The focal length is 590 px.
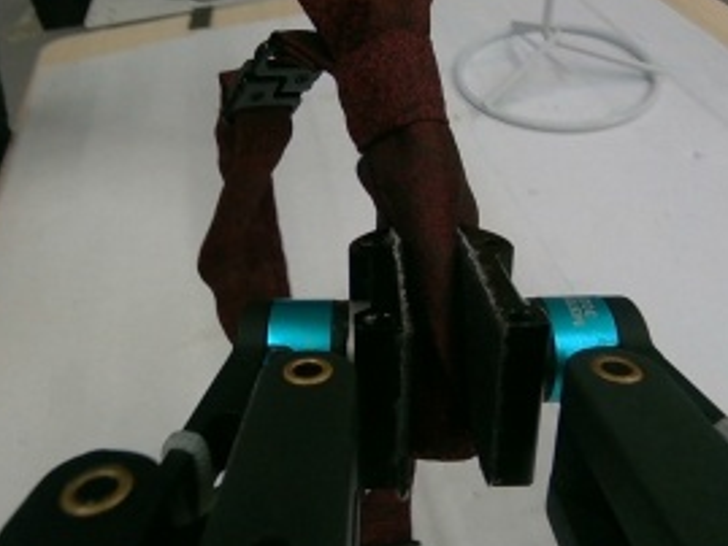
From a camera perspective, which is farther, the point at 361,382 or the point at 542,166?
the point at 542,166

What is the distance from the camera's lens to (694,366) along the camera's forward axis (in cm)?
24.8

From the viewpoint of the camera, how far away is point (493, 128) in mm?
372

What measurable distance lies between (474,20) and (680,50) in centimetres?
15.6

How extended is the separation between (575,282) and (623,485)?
0.241 metres

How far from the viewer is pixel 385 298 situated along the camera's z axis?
8.4 centimetres

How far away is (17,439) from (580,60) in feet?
1.357

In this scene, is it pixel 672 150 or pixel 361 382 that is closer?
pixel 361 382

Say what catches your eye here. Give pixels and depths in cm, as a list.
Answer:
- dark red necktie (388, 82): 9.4 cm

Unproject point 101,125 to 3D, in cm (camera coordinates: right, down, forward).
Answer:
(-18.7, -10.5, 41.6)

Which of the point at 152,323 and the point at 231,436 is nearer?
the point at 231,436

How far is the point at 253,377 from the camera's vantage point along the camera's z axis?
78 mm

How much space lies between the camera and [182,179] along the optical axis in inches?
14.33

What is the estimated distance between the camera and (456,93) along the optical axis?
0.403 meters

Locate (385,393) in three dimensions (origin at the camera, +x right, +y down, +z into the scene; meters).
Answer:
(0.003, 0.016, 0.079)

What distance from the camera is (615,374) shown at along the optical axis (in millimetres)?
71

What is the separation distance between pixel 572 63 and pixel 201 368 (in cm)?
33.0

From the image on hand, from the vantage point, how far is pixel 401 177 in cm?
9.7
